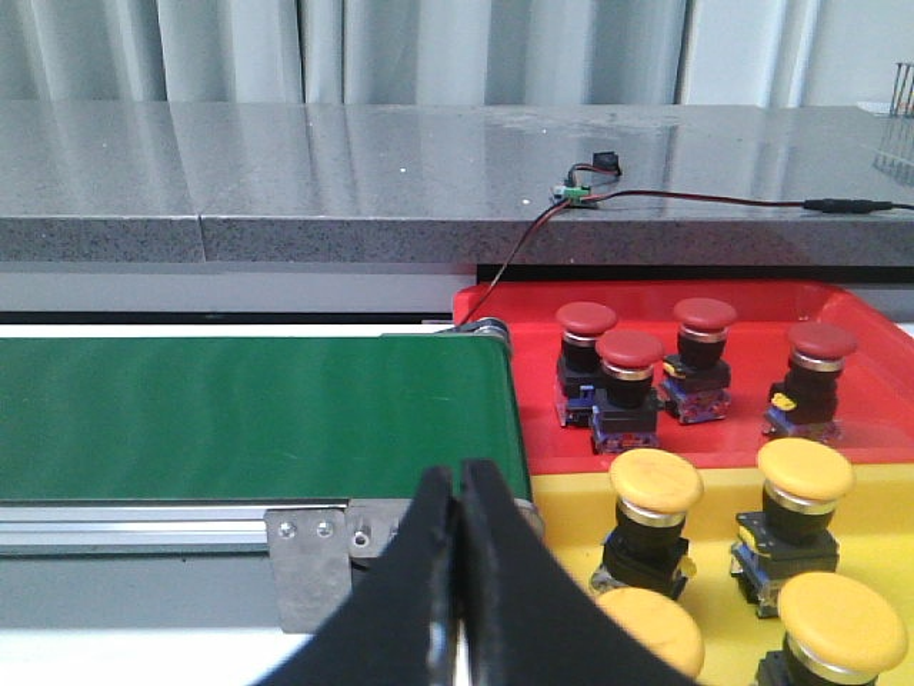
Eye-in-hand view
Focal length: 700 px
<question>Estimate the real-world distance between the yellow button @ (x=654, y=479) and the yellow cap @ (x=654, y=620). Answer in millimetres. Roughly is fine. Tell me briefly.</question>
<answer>The distance is about 71 mm.</answer>
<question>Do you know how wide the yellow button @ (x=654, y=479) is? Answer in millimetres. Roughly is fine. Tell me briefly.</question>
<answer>The yellow button @ (x=654, y=479): about 36 mm.</answer>
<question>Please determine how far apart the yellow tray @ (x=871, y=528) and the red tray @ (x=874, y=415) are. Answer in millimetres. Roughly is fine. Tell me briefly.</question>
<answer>The distance is about 130 mm.</answer>
